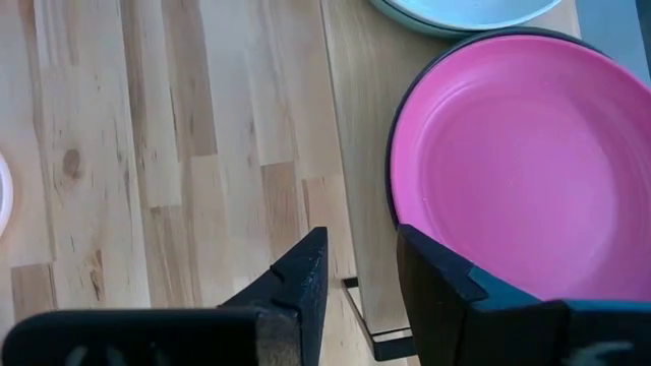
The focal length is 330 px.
the magenta plate at x=499, y=174 sideways correction ... 104 mm right
the magenta plate at x=499, y=174 forward separation from the gripper tips along the tool axis ... 116 mm
